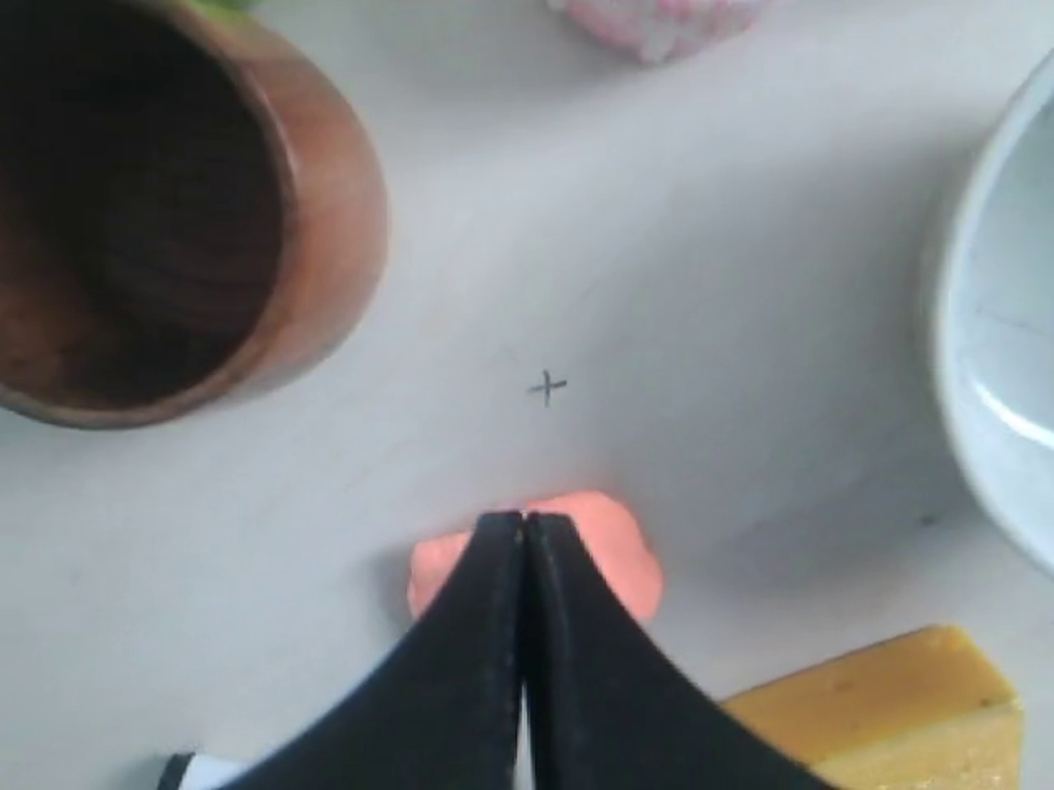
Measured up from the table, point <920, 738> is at 3.4 cm.
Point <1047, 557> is 4.8 cm above the table.
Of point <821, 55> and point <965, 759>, point <965, 759> is higher.
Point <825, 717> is 2.0 cm above the table.
